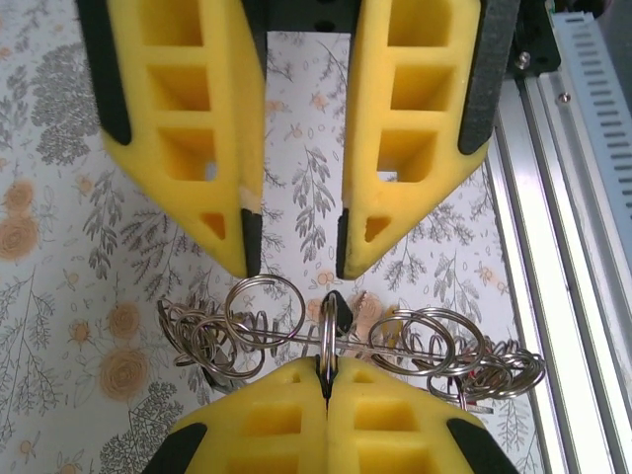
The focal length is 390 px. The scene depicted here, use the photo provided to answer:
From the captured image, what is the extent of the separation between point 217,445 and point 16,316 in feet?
1.205

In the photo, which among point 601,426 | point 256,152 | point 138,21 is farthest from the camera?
point 601,426

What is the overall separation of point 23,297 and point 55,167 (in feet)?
0.421

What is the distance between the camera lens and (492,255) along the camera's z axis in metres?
0.308

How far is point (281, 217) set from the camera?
0.335 metres

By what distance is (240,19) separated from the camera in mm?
77

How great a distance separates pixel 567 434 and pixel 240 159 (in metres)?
0.307

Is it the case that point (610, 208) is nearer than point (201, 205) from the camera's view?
No

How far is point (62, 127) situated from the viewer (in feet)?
1.278

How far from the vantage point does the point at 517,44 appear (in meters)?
0.354

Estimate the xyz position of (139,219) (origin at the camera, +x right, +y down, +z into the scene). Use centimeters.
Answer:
(-16.3, -1.6, 34.8)

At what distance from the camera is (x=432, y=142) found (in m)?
0.074

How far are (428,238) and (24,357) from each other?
0.350 metres

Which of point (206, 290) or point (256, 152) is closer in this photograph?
point (256, 152)

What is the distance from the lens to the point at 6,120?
1.310ft

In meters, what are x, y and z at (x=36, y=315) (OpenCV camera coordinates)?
(-0.244, 0.067, 0.328)

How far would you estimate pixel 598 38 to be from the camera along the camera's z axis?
362mm
